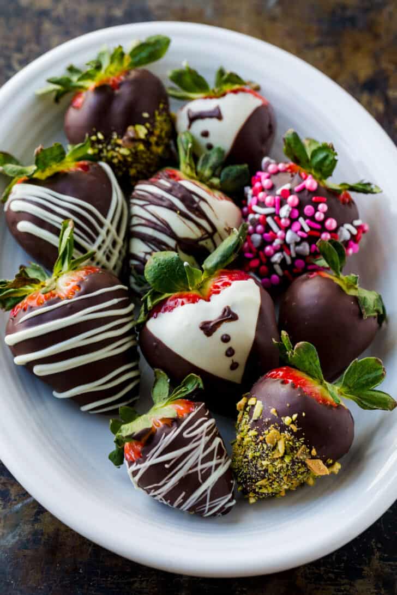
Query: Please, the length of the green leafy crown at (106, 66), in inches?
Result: around 1.9 inches
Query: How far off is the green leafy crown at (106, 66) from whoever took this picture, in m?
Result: About 0.340 metres from the camera.
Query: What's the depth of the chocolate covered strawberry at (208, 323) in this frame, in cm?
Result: 29.9 centimetres, roughly.
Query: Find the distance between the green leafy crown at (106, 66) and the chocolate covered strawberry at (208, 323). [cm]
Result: The distance is about 9.9 centimetres.
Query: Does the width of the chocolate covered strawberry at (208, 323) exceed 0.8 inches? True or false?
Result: true
